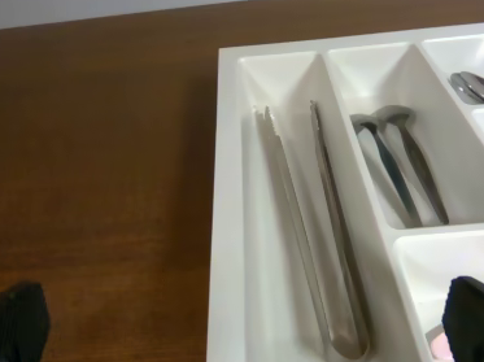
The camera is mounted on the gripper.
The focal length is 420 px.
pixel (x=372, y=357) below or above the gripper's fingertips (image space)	below
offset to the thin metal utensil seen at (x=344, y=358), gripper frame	5.2 centimetres right; 12.4 centimetres down; 8.1 centimetres forward
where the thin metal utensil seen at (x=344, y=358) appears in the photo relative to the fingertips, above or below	below
